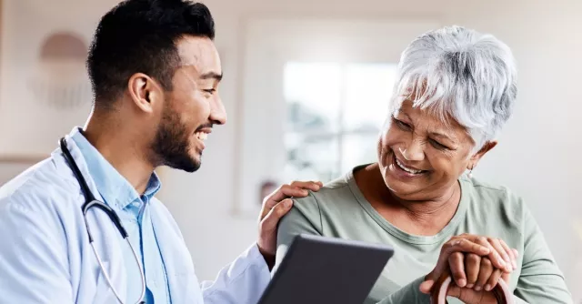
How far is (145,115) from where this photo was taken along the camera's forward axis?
1.48 metres

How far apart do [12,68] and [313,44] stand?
166 centimetres

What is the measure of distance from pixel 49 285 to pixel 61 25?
3.36 metres

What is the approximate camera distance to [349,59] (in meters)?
4.29

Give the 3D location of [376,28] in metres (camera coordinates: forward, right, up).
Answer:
(4.24, 0.45, 0.65)

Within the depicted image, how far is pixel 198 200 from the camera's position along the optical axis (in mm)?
4277

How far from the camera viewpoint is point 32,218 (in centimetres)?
127

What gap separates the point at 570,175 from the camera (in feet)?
13.6

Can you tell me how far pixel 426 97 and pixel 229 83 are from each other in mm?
2704

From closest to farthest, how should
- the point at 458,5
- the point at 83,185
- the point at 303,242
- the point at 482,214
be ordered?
the point at 303,242, the point at 83,185, the point at 482,214, the point at 458,5

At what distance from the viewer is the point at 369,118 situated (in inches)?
171

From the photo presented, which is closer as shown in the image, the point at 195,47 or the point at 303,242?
the point at 303,242

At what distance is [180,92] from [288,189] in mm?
328

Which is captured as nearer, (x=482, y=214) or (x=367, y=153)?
(x=482, y=214)

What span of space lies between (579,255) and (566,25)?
1.20 m

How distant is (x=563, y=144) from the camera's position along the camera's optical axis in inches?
164

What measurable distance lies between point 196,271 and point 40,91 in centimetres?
131

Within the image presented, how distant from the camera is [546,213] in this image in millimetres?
4152

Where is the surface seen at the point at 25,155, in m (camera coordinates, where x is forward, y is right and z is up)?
(4.36, -1.44, -0.02)

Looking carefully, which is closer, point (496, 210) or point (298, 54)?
point (496, 210)

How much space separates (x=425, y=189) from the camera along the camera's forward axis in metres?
1.70

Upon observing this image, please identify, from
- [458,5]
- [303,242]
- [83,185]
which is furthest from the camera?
[458,5]

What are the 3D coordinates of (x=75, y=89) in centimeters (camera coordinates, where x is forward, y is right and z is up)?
(437, -118, 34)
